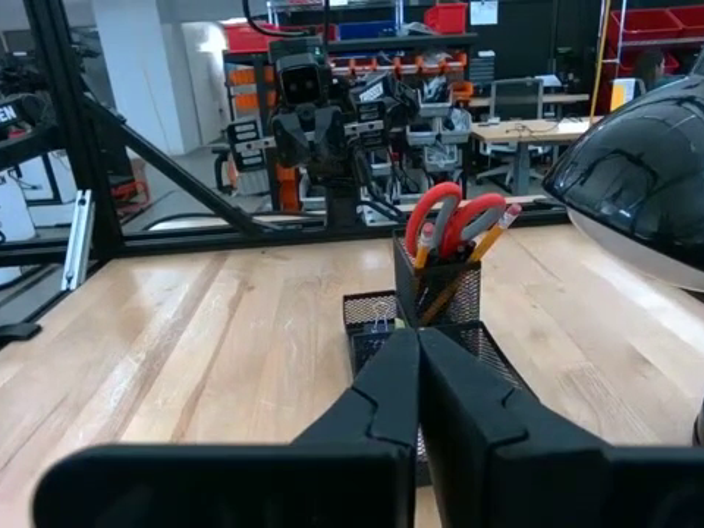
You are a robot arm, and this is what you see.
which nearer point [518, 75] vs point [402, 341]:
point [402, 341]
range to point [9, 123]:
2.5 feet
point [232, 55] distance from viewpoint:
8.2 feet
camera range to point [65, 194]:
11.7 feet
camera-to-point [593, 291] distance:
1.7 feet
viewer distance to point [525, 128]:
7.8 feet
